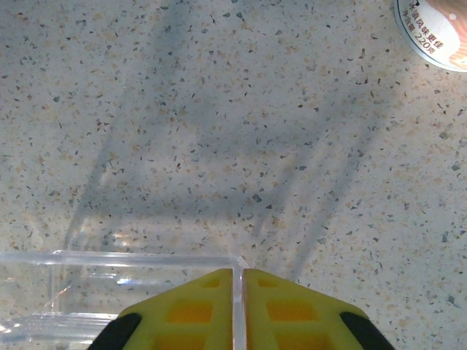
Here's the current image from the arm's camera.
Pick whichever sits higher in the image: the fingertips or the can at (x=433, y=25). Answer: the can at (x=433, y=25)
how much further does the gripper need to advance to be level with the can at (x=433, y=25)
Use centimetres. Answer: around 7.7 centimetres
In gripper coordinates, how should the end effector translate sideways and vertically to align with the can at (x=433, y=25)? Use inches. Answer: right by 3.5 inches and up by 3.1 inches
